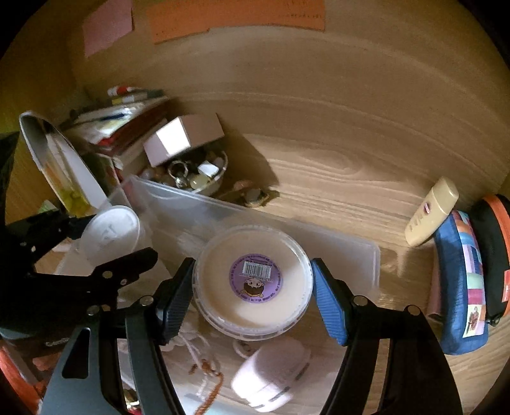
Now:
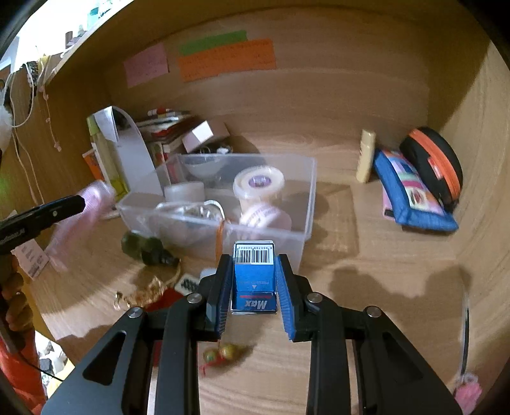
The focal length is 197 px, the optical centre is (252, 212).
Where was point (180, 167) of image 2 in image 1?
[140, 195]
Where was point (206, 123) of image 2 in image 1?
[179, 123]
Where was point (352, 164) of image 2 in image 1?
[405, 210]
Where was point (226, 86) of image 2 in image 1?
[223, 51]
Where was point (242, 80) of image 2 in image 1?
[255, 43]
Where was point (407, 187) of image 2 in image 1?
[470, 304]
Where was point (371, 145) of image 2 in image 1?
[448, 210]
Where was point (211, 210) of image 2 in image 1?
hidden
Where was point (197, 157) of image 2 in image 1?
[161, 190]
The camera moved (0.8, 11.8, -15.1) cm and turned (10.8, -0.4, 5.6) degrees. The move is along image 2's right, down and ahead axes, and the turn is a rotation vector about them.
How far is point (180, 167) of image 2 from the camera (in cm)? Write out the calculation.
In image 1: (140, 195)
Lens distortion: too large to triangulate
Depth ≈ 35.8 cm
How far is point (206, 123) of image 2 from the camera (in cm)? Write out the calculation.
In image 1: (179, 123)
Lens distortion: too large to triangulate
Depth ≈ 33.3 cm
